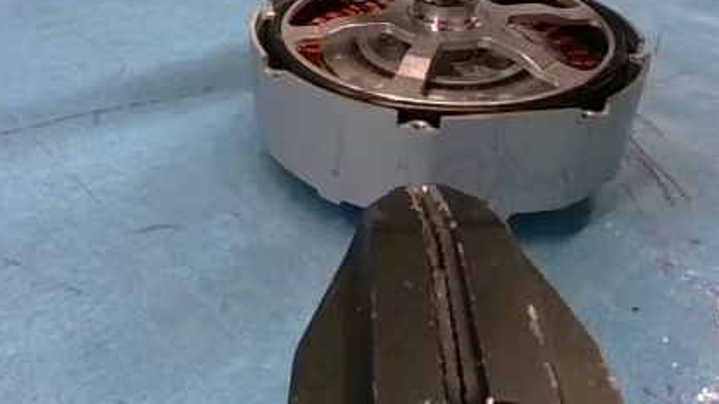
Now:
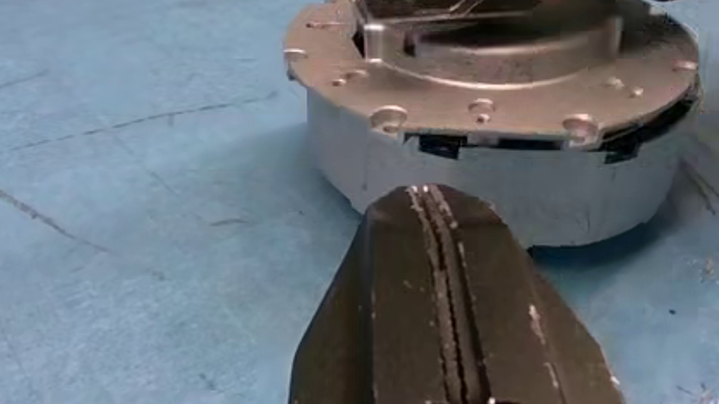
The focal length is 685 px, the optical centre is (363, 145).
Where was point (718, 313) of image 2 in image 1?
[681, 309]
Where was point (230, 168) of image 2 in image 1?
[159, 169]
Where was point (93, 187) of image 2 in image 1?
[5, 193]
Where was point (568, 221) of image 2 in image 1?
moved
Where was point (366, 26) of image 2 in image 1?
moved
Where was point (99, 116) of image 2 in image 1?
[15, 116]
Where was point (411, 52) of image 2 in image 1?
moved
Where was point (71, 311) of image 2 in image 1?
out of view
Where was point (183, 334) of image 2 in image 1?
[101, 355]
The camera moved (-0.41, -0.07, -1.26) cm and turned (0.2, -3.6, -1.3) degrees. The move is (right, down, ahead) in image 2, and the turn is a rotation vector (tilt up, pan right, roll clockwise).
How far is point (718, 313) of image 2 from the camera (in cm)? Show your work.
Match in image 1: (681, 309)
Lens distortion: small
Corrected for the turn = (681, 309) rotated by (-0.2, 3.6, 1.3) degrees = (731, 325)
Disparity in x = 731 - 718 = 13 px
Pixels from centre = 731 - 363 = 368 px
Depth = (focal length * move right - pixels from centre * move ahead) / disparity = (685 * (-0.41) - 368 * (-1.26)) / 13 = (-280.85 - (-463.68)) / 13 = 182.83 / 13 = 14.1 cm
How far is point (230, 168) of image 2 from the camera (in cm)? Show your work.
Match in image 1: (159, 169)
Lens distortion: small
Corrected for the turn = (159, 169) rotated by (-0.2, 3.6, 1.3) degrees = (205, 167)
Disparity in x = 205 - 230 = -25 px
Pixels from centre = 205 - 363 = -158 px
Depth = (focal length * move right - pixels from centre * move ahead) / disparity = (685 * (-0.41) - (-158) * (-1.26)) / (-25) = (-280.85 - 199.08) / (-25) = -479.93 / (-25) = 19.2 cm
